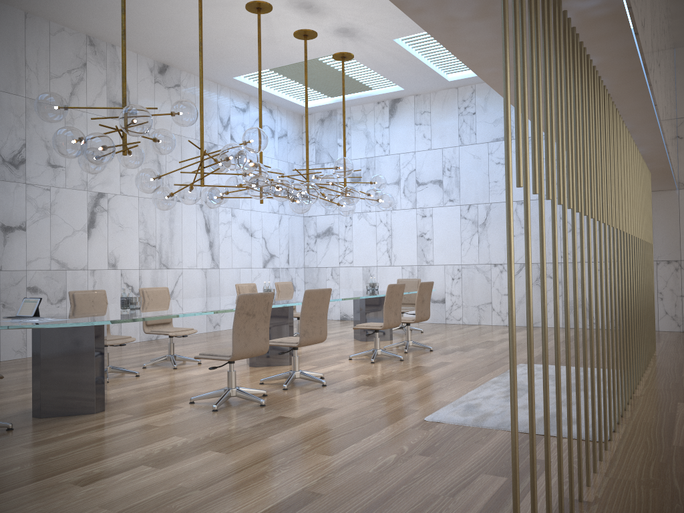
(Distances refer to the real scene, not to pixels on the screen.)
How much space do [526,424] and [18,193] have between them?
24.7 ft

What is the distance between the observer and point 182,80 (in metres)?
11.2

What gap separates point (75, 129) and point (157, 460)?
3056mm

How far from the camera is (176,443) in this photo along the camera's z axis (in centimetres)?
411

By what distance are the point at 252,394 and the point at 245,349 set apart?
741 millimetres

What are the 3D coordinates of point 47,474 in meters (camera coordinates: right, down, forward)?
(-1.74, 1.29, 3.51)

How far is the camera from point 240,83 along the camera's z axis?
39.5 feet

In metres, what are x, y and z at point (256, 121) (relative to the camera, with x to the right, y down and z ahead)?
(-1.89, -2.98, 13.04)

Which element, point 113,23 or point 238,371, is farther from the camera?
point 113,23

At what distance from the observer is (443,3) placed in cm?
294

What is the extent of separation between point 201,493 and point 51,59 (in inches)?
315

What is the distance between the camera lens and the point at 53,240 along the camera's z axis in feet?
29.1

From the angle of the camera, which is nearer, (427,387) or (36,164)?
(427,387)

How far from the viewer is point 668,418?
14.9 ft

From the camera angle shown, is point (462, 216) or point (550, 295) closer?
point (550, 295)

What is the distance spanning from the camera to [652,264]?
7930 millimetres

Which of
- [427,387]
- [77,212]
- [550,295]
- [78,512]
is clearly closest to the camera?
[78,512]

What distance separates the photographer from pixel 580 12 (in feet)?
10.1

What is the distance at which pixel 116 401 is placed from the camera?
5.47 m

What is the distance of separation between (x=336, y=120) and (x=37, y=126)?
7.02 metres

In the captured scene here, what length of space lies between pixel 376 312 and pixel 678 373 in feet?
15.0

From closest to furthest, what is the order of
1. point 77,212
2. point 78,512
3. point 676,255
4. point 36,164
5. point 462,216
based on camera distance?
1. point 78,512
2. point 36,164
3. point 77,212
4. point 676,255
5. point 462,216

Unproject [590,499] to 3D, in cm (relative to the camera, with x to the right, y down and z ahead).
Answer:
(126, 123, 300)
